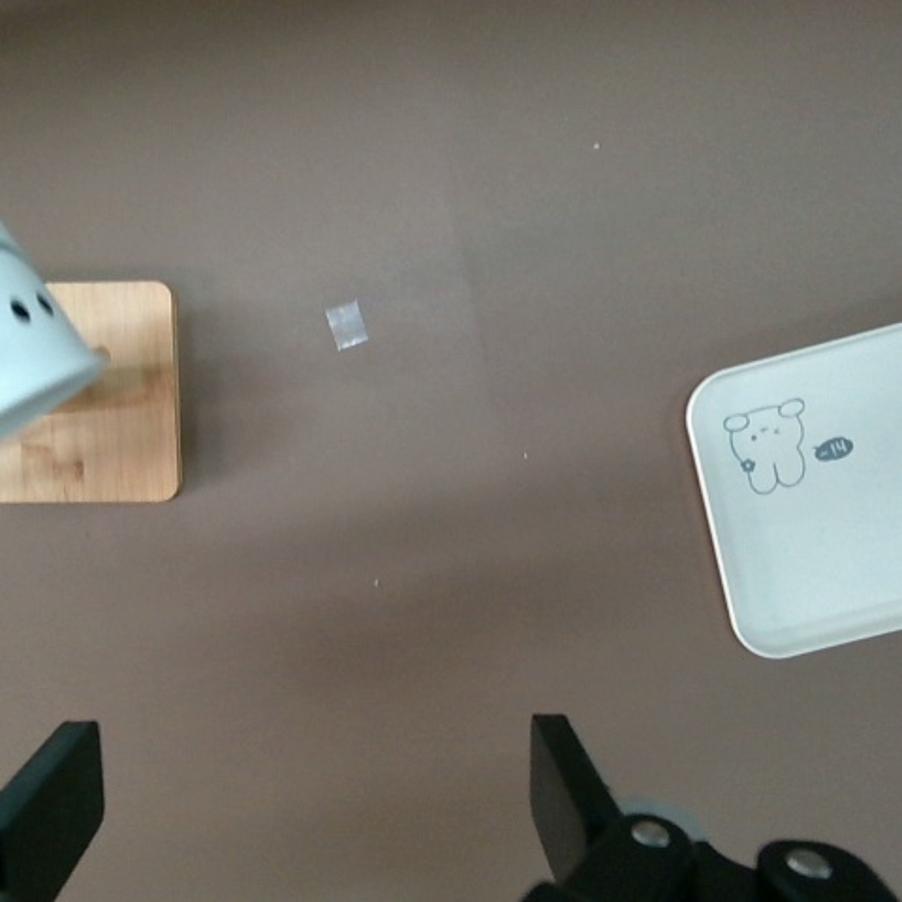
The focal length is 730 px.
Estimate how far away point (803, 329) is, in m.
0.519
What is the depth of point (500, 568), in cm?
54.1
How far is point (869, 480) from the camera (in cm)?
52.5
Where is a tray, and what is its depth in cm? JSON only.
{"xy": [825, 446], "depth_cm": 52.4}
